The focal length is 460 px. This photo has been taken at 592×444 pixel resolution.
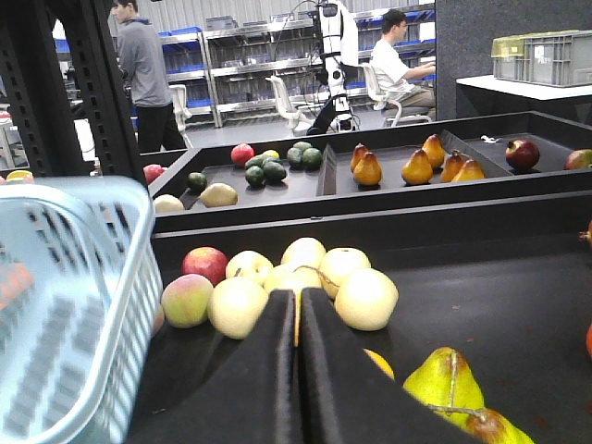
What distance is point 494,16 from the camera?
111.31 inches

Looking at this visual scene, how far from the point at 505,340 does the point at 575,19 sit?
9.759 feet

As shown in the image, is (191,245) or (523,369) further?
(191,245)

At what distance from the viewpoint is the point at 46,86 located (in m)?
0.841

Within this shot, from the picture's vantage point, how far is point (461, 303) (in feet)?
2.122

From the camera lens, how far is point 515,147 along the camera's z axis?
115.6cm

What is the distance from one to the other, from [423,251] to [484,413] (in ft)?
1.605

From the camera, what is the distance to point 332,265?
2.215ft

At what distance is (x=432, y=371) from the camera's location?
0.417 meters

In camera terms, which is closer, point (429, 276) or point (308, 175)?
point (429, 276)

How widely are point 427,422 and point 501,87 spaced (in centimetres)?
258.8

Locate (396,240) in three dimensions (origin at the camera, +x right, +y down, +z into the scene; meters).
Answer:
(0.187, 0.057, 0.833)

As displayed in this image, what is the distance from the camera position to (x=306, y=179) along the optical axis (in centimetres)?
134.3

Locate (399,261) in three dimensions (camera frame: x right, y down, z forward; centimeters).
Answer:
(18.2, 9.1, 79.1)

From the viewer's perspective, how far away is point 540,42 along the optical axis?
2.127 meters

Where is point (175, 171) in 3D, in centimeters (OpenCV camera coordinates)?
(-34.1, -10.7, 132.0)

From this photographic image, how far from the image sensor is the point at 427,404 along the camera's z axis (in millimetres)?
390

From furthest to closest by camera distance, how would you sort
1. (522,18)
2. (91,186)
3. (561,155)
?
(522,18) > (561,155) > (91,186)

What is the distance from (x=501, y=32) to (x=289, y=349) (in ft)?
10.665

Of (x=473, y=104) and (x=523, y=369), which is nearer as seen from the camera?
(x=523, y=369)

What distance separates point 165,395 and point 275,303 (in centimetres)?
49.8

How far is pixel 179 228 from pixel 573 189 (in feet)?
2.584

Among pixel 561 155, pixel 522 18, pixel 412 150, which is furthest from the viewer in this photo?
pixel 522 18
